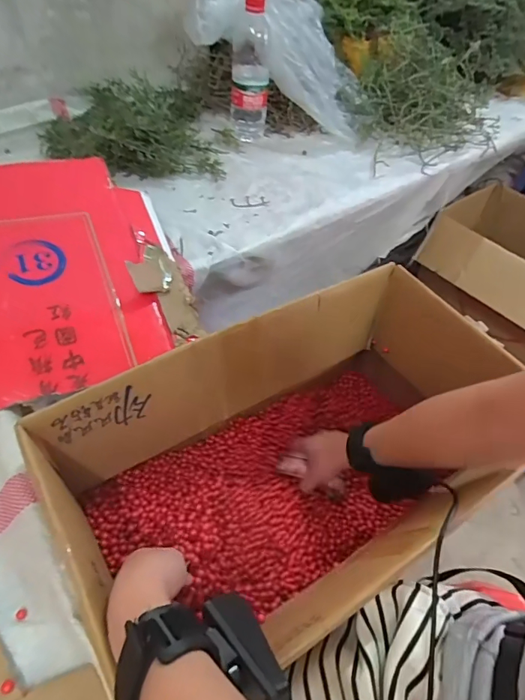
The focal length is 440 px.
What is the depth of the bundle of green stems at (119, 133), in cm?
77.3
